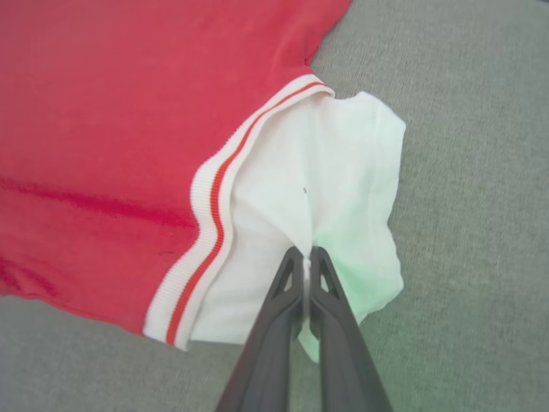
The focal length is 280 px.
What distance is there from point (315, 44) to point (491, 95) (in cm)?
12.1

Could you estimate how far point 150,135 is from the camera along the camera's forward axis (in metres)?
0.17

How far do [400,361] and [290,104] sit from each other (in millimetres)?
138

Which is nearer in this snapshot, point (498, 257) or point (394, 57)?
point (498, 257)

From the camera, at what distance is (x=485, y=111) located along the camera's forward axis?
0.16 metres

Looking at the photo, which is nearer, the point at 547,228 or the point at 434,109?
the point at 547,228

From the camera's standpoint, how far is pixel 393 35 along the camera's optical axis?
0.19 meters

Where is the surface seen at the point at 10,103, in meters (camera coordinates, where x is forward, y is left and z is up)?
(0.191, 0.172, 0.067)

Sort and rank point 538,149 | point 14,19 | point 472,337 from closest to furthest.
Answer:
point 472,337 < point 538,149 < point 14,19

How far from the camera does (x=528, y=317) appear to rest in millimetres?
124

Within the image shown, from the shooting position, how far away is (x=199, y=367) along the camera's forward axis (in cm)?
14.2

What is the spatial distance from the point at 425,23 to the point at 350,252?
190 millimetres

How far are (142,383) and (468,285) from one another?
169mm

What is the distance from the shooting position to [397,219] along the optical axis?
0.14m

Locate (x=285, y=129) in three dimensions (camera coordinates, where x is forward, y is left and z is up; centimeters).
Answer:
(14.4, -0.5, 3.9)

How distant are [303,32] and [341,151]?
100mm

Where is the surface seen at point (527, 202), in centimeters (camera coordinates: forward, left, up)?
(14.1, -14.1, 0.2)

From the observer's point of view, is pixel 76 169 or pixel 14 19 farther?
pixel 14 19

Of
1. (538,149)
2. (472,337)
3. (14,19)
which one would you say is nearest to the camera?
(472,337)

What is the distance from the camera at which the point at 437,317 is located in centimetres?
12.9

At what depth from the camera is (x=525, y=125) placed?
15.8 cm

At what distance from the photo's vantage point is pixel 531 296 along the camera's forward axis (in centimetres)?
12.7

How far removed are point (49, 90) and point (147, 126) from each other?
0.258ft
